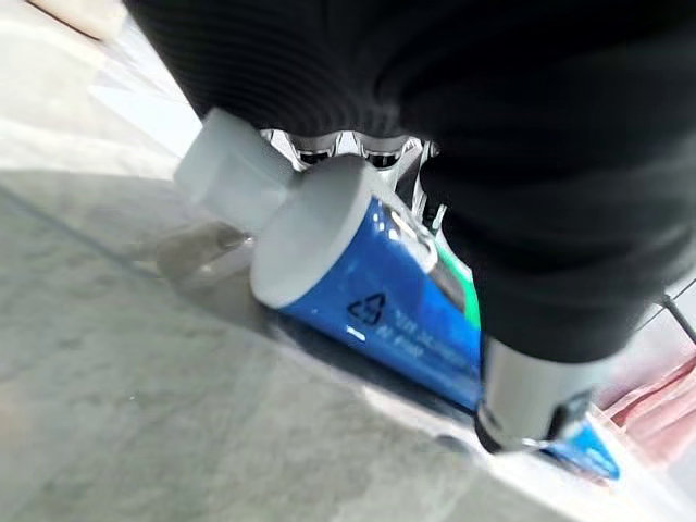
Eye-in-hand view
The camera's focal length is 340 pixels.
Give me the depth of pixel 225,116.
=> Approximately 8.5 centimetres.
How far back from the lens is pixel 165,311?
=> Pixel 165,311 sits about 9.0 centimetres away.
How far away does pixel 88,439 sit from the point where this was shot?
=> Estimated at 5.6 centimetres.
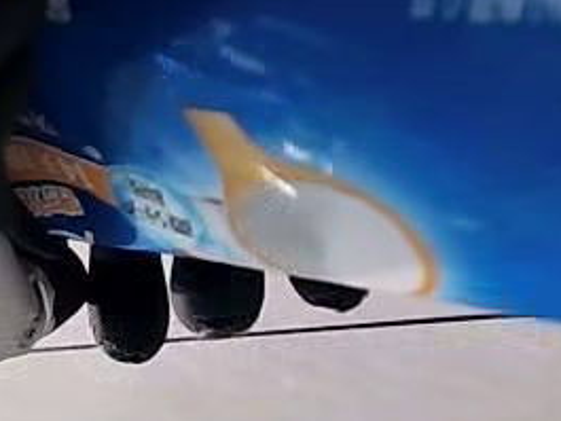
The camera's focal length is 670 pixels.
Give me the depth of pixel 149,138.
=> Approximately 8.0 centimetres.
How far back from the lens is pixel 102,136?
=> Pixel 102,136 sits about 8.3 centimetres away.
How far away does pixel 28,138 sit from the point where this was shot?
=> Estimated at 8.8 centimetres.
